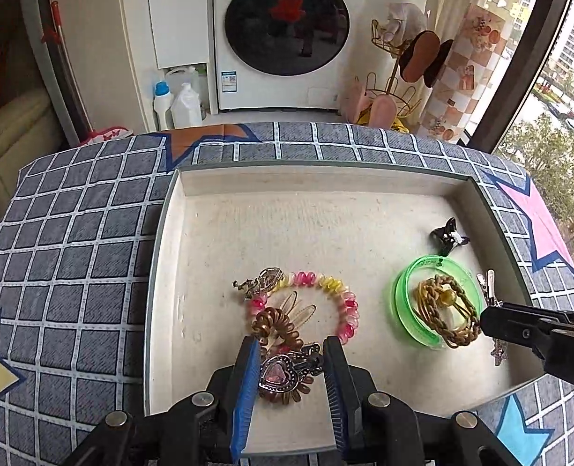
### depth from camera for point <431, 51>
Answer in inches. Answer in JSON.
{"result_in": 31.7}

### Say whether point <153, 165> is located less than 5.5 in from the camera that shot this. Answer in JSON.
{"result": false}

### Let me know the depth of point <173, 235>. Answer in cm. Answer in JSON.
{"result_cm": 21.4}

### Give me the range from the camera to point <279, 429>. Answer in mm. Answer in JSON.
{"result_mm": 147}

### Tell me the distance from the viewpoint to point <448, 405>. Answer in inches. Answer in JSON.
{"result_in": 6.2}

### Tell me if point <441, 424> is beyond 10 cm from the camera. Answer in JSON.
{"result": false}

